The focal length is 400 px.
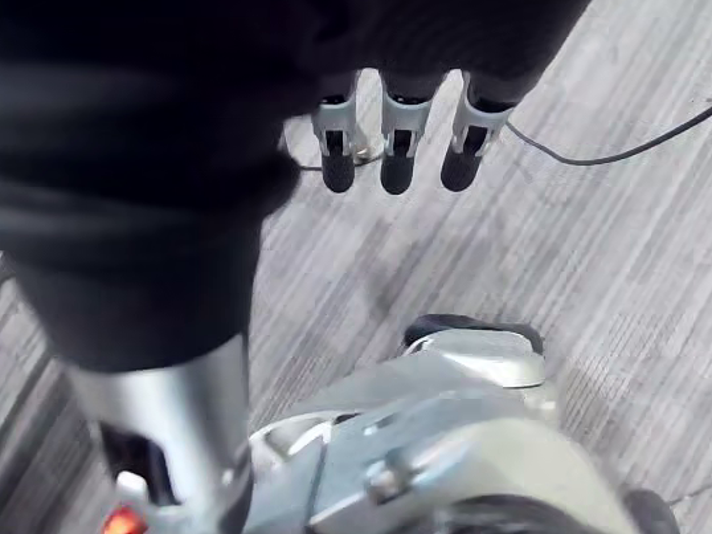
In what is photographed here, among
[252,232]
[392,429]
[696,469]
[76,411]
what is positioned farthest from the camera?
[76,411]

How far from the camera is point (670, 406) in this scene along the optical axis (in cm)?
53.1

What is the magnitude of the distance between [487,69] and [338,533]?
4.77 inches

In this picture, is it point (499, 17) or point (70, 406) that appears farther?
point (70, 406)

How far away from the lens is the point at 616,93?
623mm

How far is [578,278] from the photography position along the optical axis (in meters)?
0.589

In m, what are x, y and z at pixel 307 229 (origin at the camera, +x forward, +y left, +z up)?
(0.719, 0.087, 0.067)

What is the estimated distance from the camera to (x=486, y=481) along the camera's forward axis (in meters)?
0.119

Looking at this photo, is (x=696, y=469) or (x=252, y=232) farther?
(x=696, y=469)

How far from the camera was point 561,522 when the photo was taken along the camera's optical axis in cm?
11.5

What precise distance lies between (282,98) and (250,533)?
116 mm

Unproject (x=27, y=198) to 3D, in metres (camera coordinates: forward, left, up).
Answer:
(0.048, 0.041, 0.009)

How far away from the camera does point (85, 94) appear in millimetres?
43

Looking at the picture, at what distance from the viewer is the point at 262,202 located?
0.061 metres

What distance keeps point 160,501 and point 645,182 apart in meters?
0.709

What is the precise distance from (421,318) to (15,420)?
82.3 centimetres

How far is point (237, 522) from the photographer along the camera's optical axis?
9.6 cm

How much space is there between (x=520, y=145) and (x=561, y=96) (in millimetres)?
99

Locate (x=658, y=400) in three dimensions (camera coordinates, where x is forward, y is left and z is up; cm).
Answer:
(53.6, -39.6, -17.5)

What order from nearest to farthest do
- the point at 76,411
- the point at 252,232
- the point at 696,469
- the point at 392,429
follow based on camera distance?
the point at 252,232 < the point at 392,429 < the point at 696,469 < the point at 76,411

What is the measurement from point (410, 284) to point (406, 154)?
0.485 m

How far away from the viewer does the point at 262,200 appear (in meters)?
0.060

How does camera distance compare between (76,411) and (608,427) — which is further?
(76,411)
